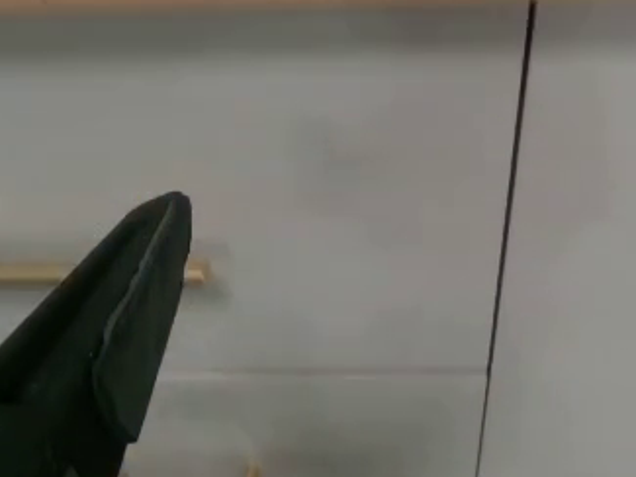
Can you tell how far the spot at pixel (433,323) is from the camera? 15.1 inches
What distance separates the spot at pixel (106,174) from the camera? 12.2 inches
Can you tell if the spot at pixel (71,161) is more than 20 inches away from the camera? no
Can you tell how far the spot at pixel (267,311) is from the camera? 15.2 inches
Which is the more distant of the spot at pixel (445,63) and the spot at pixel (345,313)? the spot at pixel (345,313)
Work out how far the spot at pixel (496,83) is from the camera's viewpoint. 10.3 inches
